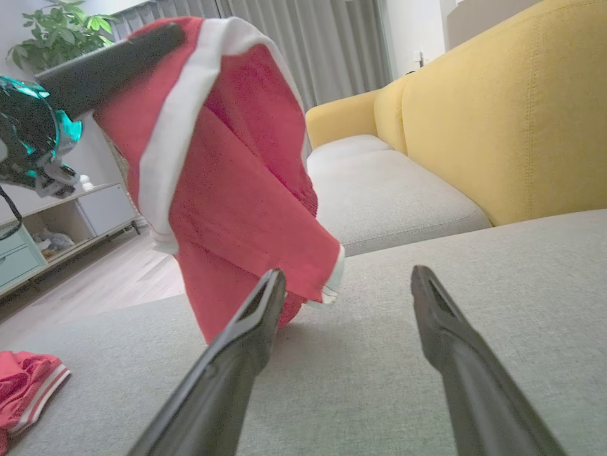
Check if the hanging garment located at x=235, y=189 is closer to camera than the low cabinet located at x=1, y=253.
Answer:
yes
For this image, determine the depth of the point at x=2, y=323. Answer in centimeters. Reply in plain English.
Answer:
Seen from the camera, the point at x=2, y=323 lies at a depth of 186 centimeters.
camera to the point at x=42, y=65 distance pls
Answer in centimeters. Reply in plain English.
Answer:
The camera sees the point at x=42, y=65 at a depth of 277 centimeters.
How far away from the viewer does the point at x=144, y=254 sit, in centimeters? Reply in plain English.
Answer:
The camera sees the point at x=144, y=254 at a depth of 233 centimeters.
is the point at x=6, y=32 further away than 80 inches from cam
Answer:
yes
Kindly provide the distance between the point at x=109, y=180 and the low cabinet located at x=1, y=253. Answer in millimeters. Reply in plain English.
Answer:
Taking depth into account, the point at x=109, y=180 and the low cabinet located at x=1, y=253 are 1454 millimeters apart.
